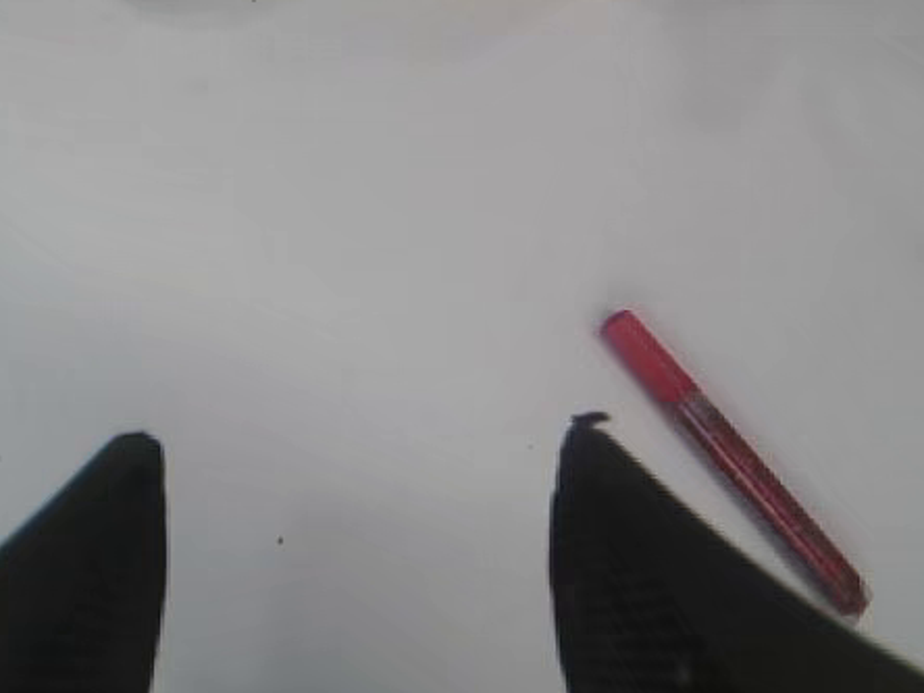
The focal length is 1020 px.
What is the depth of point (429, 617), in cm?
32.7
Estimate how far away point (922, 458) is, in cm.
35.9
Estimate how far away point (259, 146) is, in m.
0.334
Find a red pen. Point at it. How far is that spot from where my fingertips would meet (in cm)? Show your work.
Where the fingertips would meet: pixel (361, 504), depth ≈ 12.0 cm
Red pen: pixel (662, 377), depth ≈ 34.2 cm
Forward = object depth - fingertip depth = 34.2 - 12.0 = 22.2 cm
Right of the fingertips ≈ 10.4 cm
Down from the fingertips ≈ 1.6 cm
Total distance = √(forward² + right² + down²) = √(22.2² + 10.4² + 1.6²) = 24.6 cm
